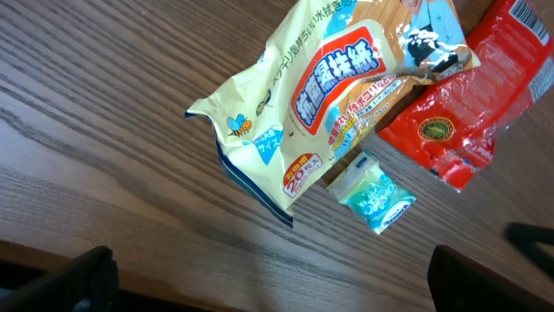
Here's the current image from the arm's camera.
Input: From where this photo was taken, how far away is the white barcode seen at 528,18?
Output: about 0.249 meters
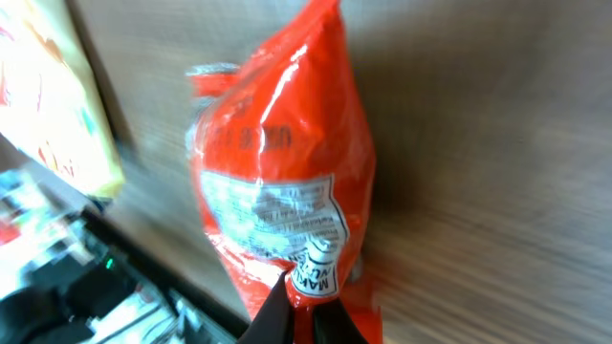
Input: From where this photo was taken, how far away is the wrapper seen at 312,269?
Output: about 0.074 meters
